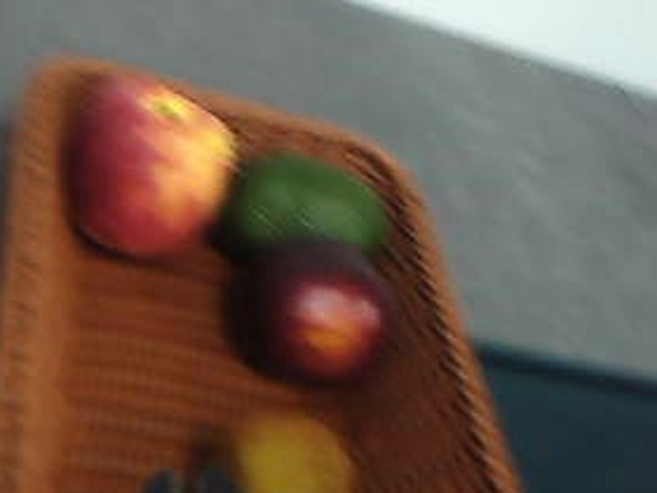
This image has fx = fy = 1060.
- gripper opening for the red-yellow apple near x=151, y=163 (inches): 2.6
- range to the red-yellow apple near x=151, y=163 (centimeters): 43.6
